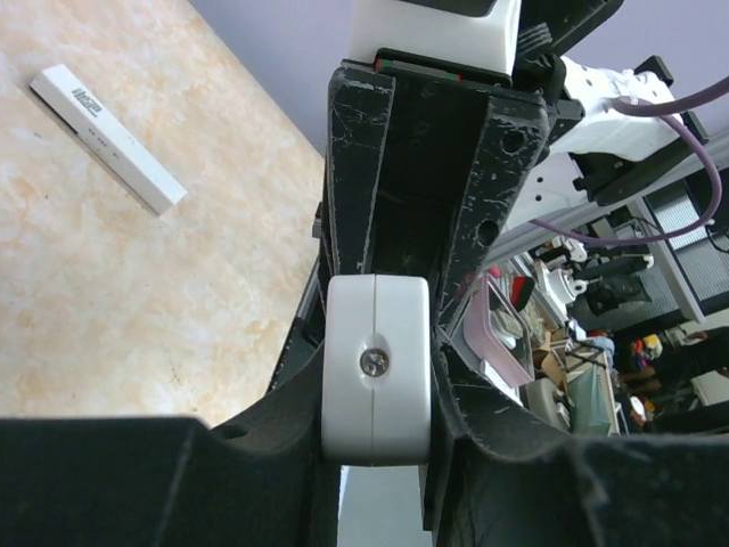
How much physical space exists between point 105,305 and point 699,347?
474.7cm

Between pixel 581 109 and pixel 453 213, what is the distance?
0.641ft

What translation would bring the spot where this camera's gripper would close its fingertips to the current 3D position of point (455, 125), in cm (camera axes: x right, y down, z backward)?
(2.5, -7.2, -2.5)

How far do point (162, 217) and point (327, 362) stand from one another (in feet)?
1.503

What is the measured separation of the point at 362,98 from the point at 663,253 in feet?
3.271

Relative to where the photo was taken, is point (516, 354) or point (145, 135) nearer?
point (145, 135)

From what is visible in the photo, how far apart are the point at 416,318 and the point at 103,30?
1.970ft

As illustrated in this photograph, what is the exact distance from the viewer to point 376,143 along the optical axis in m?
0.169

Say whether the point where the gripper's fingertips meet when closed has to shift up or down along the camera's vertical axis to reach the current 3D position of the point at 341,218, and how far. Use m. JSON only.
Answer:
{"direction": "up", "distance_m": 0.039}

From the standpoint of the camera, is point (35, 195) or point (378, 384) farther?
point (35, 195)

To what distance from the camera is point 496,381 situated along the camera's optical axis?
0.947 m

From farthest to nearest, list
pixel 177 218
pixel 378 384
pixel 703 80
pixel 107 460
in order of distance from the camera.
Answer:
1. pixel 703 80
2. pixel 177 218
3. pixel 378 384
4. pixel 107 460

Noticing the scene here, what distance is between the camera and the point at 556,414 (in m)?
2.609

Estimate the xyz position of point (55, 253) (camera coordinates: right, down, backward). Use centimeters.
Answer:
(-24.4, -1.6, -39.8)

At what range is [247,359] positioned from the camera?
0.509 metres

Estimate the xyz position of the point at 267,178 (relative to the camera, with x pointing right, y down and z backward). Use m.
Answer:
(-0.130, -0.128, -0.669)

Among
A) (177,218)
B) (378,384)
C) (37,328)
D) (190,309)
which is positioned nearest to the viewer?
(378,384)

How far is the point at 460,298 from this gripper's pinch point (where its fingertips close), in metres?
0.045

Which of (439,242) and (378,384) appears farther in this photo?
(439,242)

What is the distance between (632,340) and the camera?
4.284m

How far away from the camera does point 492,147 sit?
0.163 meters

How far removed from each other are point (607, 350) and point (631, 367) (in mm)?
1338

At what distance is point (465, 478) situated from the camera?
0.079 meters

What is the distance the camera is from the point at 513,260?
1231 millimetres

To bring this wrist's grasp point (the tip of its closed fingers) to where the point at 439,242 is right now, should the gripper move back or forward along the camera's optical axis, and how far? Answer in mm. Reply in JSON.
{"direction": "forward", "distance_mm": 58}

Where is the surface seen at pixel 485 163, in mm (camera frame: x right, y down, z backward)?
(42, -38, -166)

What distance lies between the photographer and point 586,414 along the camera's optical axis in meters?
2.569
